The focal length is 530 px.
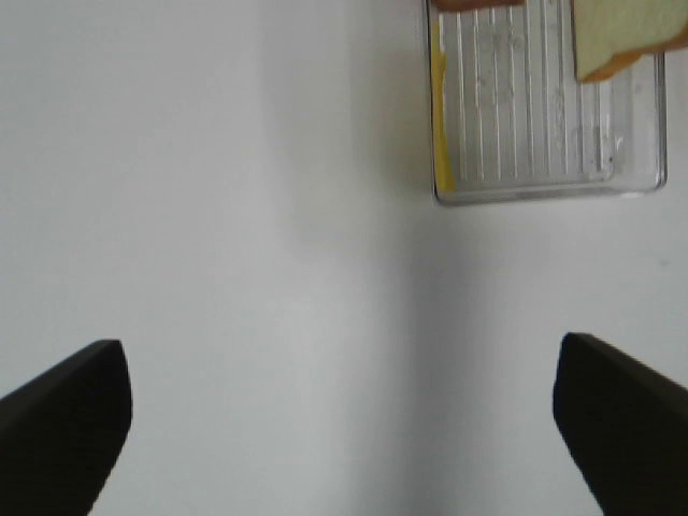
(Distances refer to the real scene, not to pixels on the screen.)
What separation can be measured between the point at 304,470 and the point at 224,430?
6.2 cm

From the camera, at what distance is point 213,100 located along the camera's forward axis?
0.357 metres

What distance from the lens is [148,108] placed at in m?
0.358

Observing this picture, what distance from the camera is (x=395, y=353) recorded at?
36.5 cm

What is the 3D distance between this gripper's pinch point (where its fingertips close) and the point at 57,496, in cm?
5.8

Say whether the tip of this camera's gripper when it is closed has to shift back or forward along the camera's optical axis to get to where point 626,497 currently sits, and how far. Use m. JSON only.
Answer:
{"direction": "back", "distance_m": 0.024}

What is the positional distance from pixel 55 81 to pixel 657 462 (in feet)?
1.282

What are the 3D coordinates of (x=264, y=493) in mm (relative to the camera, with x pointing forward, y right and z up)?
(373, -54, -181)

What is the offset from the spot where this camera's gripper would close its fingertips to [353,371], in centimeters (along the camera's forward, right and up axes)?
(24.5, 0.8, -6.3)

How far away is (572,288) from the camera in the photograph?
14.14 inches

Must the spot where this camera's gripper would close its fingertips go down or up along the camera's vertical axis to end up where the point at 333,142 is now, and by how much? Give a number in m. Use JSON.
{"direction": "up", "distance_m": 0.094}

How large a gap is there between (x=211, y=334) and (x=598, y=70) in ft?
0.988

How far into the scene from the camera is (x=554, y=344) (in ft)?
1.186

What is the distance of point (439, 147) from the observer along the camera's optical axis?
0.344m

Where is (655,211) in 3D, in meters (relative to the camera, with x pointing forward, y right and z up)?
(0.355, 0.207, 0.015)

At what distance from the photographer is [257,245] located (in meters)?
0.363

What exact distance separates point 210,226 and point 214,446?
0.154m

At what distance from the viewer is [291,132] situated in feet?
1.172

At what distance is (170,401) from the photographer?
1.216 ft

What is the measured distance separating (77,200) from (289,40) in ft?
0.589

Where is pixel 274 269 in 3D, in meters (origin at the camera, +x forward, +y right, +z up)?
(0.363, -0.046, -0.024)
